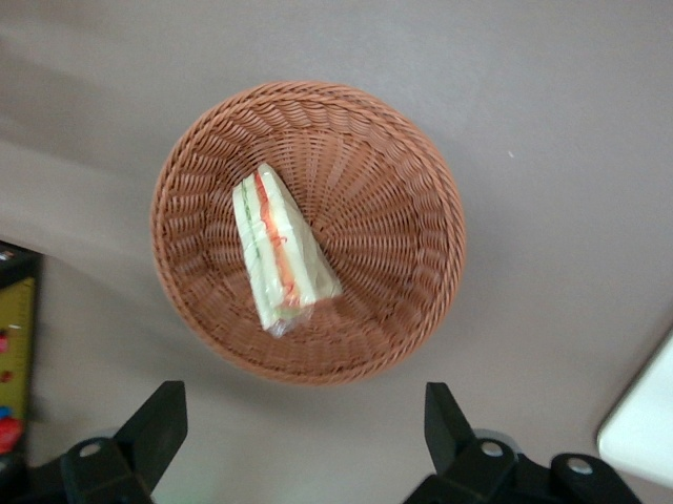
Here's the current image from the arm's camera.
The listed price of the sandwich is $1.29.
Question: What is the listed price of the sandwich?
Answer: The listed price of the sandwich is $1.29.

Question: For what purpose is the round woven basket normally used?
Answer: Holding or carrying items

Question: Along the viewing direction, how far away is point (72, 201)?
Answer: The camera is 43.6cm from point (72, 201).

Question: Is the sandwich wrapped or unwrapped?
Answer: Wrapped in clear plastic

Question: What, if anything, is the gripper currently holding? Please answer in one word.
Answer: Nothing

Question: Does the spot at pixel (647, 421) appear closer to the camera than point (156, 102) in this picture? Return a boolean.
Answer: False

